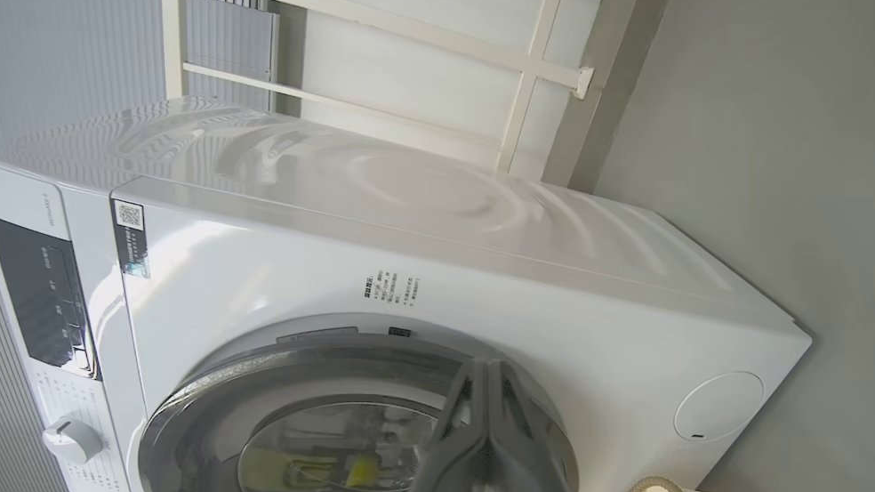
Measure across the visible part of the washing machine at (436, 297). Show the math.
Physical span ≈ 83.6 cm
Endpoints: (39, 410), (677, 230)
Apparent span = sqrt((677 - 39)^2 + (410 - 230)^2) = 663 px
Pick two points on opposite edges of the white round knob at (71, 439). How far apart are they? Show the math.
Physical span ≈ 5.1 cm
Endpoints: (57, 421), (87, 460)
Apparent span = sqrt((87 - 57)^2 + (460 - 421)^2) = 49 px
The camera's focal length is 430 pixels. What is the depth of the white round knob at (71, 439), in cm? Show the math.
Depth = focal length * physical span / apparent span = 430 * 5.1 / 49 = 44.8 cm
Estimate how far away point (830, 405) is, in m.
0.443
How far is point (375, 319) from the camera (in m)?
0.395
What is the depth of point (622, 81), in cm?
91.5
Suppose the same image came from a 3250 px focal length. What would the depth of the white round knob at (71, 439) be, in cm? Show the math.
Depth = focal length * physical span / apparent span = 3250 * 5.1 / 49 = 338.3 cm
